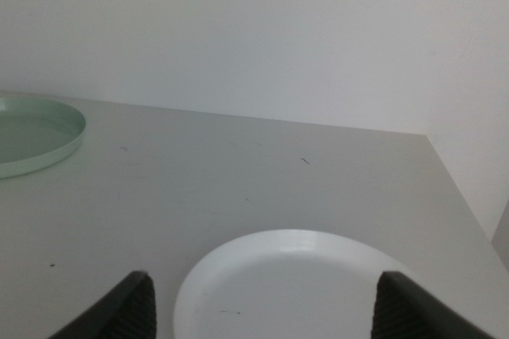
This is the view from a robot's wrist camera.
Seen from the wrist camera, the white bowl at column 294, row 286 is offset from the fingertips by 3.2cm to the right.
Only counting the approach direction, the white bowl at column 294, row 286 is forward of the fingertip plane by 20.7cm.
